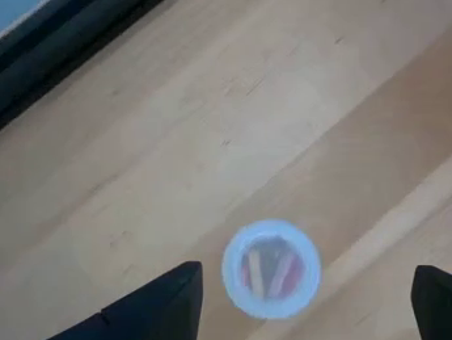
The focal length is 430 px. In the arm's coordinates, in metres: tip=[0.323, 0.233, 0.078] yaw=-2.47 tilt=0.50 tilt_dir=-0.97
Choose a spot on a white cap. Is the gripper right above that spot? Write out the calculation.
White cap: pixel (283, 275)
Going straight down, the gripper lands at: (300, 283)
Gap right in the image ≈ -0.005 m
Gap up in the image ≈ 0.002 m
Image right, in the arm's axes = (cos(yaw), sin(yaw)) = (cos(-2.47), sin(-2.47)) = (-0.783, -0.622)
Image up, in the arm's axes = (-sin(yaw), cos(yaw)) = (0.622, -0.783)
Move = gap right × image right + gap up × image up = -0.005 × (-0.783, -0.622) + 0.002 × (0.622, -0.783) = (0.005, 0.002) m
Goal = tip + move = (0.323, 0.233) + (0.005, 0.002) = (0.328, 0.235) m
Distance to move = √(0.005² + 0.002²) = 0.005 m
Lined up (within 0.02 m)? 0.005 < 0.02, so yes
